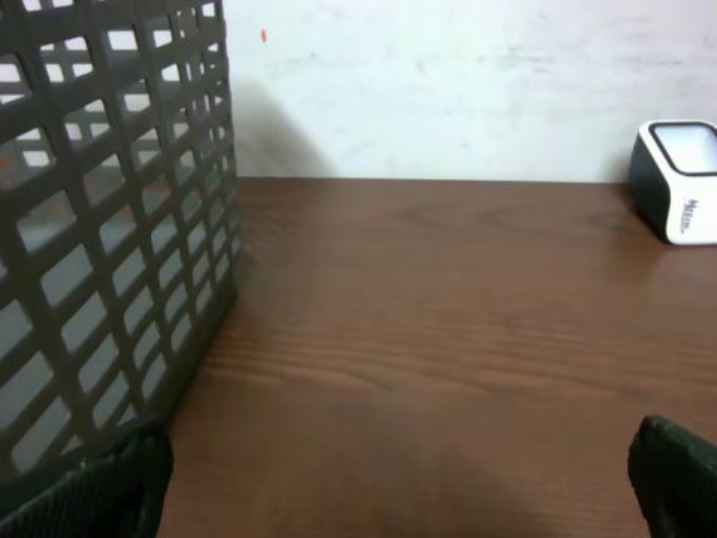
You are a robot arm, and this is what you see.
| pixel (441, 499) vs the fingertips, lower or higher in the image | Lower |
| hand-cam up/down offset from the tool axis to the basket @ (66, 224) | Up by 0.8 cm |
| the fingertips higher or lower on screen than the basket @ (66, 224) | Lower |
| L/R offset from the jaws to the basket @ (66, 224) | Left by 12.3 cm |
